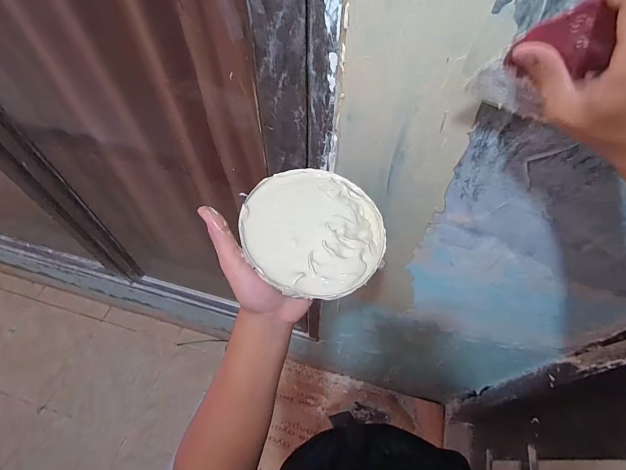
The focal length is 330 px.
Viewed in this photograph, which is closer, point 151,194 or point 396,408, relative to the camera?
point 151,194

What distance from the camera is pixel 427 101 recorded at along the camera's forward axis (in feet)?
1.22

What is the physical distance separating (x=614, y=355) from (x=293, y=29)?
796mm

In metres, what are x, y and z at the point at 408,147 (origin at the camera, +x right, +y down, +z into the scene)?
(0.125, -0.115, 0.426)

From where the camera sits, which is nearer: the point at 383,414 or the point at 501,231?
the point at 501,231

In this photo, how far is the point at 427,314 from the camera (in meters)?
0.77

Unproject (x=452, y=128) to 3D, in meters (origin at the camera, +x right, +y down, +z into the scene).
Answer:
(0.166, -0.127, 0.386)

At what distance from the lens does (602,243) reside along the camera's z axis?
1.495ft

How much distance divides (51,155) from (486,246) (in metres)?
1.07

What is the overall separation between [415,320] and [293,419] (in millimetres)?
826

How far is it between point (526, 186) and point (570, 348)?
1.736 feet

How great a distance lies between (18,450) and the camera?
119.2 centimetres

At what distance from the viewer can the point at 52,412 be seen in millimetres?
1276

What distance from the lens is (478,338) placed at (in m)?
0.79

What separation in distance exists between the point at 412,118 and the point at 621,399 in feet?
2.58

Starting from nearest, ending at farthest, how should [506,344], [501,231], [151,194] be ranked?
1. [501,231]
2. [506,344]
3. [151,194]

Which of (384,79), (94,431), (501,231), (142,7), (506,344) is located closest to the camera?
(384,79)

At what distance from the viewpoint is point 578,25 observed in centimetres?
23.7

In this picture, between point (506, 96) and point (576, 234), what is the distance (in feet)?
0.89

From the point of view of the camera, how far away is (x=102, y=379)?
1.36m

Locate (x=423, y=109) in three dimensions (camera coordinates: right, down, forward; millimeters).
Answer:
(129, -146, 379)

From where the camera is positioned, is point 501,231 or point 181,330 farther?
point 181,330

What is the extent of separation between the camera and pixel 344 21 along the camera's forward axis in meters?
0.33
